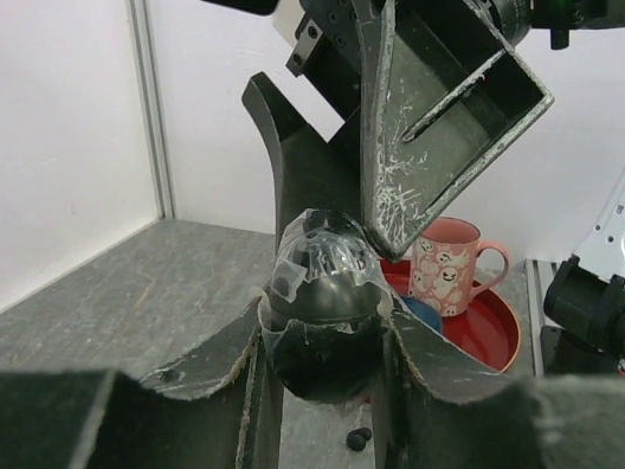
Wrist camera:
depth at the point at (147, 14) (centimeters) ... 85.3
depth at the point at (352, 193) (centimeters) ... 23.2
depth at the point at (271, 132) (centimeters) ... 23.4
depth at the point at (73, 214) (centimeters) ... 79.9
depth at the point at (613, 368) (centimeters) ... 46.4
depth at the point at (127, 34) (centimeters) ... 84.9
